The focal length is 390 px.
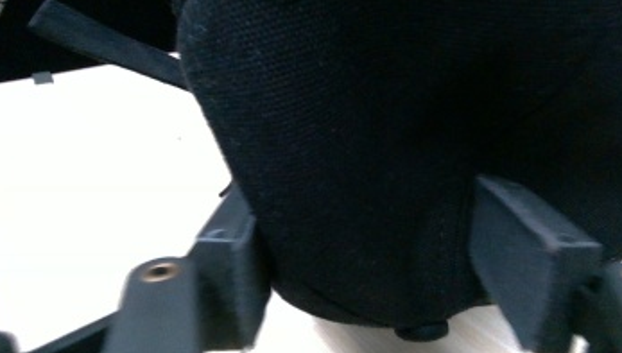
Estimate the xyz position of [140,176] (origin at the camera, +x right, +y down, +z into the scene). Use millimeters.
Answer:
(-142, 0, 335)

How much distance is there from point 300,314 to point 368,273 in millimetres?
117

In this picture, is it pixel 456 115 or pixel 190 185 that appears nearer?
pixel 456 115

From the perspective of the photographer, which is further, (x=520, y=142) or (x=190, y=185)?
(x=190, y=185)

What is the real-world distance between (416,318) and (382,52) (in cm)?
8.8

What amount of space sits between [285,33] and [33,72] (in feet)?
4.172

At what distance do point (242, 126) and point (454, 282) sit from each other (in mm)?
73

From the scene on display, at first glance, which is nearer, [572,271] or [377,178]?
[572,271]

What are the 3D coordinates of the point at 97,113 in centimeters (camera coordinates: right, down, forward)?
(-23.6, -7.0, 44.5)

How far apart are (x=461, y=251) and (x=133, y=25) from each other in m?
1.294

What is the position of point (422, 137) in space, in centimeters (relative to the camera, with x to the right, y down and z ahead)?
(2.7, -1.0, 9.4)

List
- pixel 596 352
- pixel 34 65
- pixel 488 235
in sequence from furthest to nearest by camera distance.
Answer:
pixel 34 65 → pixel 488 235 → pixel 596 352

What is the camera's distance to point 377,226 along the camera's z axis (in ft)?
0.337

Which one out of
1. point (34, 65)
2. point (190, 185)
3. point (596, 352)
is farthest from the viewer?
point (34, 65)

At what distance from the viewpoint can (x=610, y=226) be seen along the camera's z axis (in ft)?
0.312

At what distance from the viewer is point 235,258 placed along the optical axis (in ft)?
0.242

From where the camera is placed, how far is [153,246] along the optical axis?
0.263 metres

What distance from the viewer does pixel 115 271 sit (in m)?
0.247

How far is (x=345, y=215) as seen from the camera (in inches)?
3.87

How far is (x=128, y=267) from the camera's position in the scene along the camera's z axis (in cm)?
25.0

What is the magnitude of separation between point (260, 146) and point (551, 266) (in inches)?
2.41

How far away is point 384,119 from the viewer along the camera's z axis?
8.7cm

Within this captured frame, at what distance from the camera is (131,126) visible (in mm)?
417
